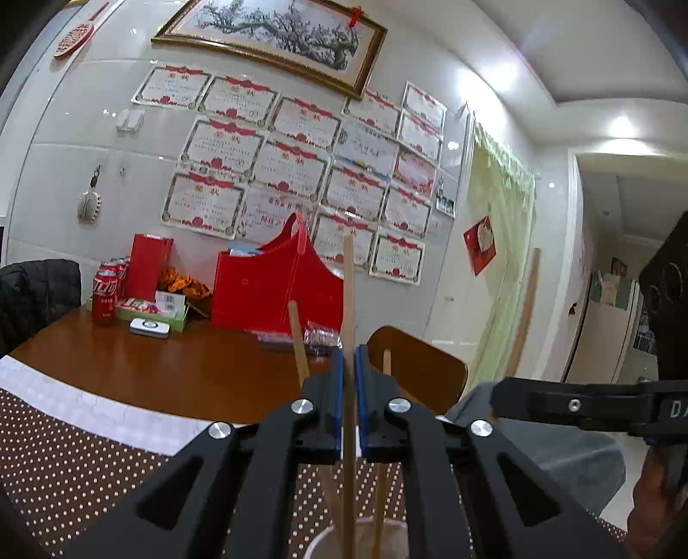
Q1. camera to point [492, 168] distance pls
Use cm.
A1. About 136.6 centimetres.

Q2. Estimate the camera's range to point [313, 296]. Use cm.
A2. About 78.1 centimetres.

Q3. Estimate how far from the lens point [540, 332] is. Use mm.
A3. About 1560 millimetres.

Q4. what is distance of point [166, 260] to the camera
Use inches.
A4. About 27.7 inches.

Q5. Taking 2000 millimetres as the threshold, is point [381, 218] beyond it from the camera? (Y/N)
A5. N.

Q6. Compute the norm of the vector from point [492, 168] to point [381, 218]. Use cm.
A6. About 94.9 centimetres.

